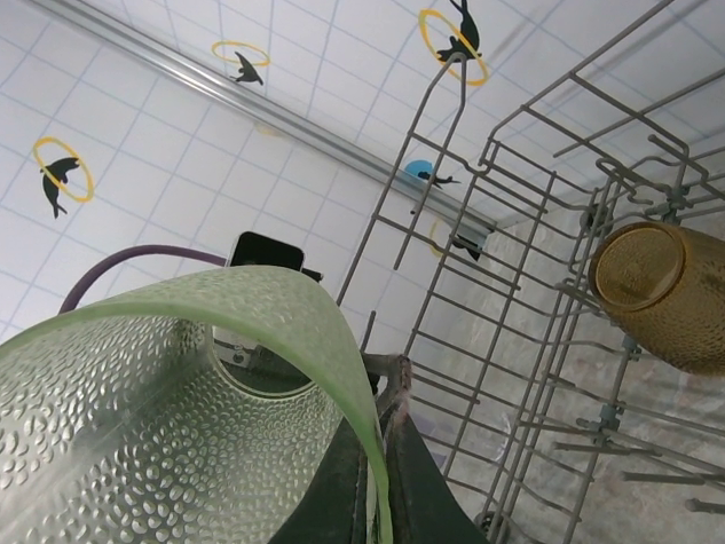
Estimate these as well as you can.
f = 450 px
Question: Could you estimate how far the point at (702, 173) is from the camera in cm? A rough figure will do.
Answer: Seen from the camera, the point at (702, 173) lies at a depth of 35 cm.

Question: Has the point at (498, 443) got more than 20 cm of space between it and the camera? Return a boolean.
Answer: True

Question: Find the distance between the point at (498, 443) and the point at (215, 144). [cm] A rough figure will do.
Answer: The vector from the point at (498, 443) to the point at (215, 144) has a length of 62 cm.

Question: How much distance separates the camera from the point at (336, 110) in cm? A rough figure will do.
Answer: Measured from the camera, the point at (336, 110) is 69 cm away.

